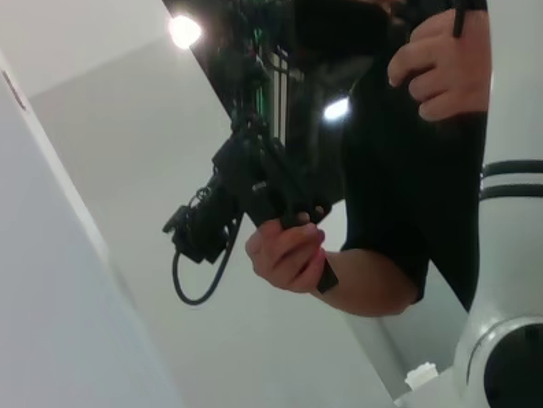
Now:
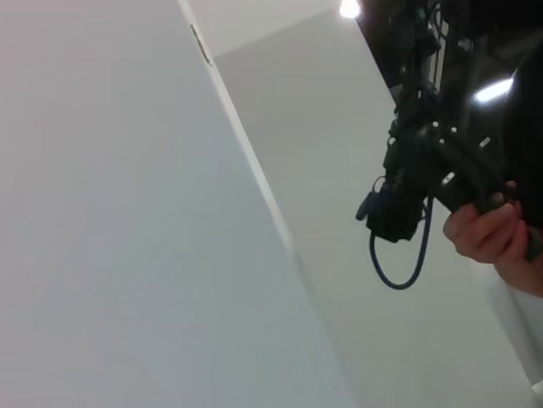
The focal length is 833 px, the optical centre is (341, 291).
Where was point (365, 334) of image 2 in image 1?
[224, 365]
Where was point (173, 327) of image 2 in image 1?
[2, 392]
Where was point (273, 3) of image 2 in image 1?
[102, 34]
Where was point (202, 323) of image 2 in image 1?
[34, 385]
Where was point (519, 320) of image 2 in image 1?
[379, 332]
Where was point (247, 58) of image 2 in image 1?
[78, 91]
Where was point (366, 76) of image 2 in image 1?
[205, 104]
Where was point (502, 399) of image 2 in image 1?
out of view
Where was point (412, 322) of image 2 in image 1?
[271, 348]
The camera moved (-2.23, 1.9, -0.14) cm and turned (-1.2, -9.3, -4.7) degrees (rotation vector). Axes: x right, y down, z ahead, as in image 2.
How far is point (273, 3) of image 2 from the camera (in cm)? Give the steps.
In image 1: (102, 34)
Lens distortion: small
Corrected for the turn = (102, 34) rotated by (1.2, 9.3, 4.7) degrees = (264, 10)
Parallax in x = 264 - 273 = -9 px, too small to triangulate
Depth by eye ~ 220.1 cm
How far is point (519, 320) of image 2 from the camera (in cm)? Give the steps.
In image 1: (379, 332)
Lens distortion: small
Corrected for the turn = (379, 332) rotated by (1.2, 9.3, 4.7) degrees = (514, 324)
Parallax in x = 514 - 519 = -5 px, too small to triangulate
Depth by eye ~ 409.8 cm
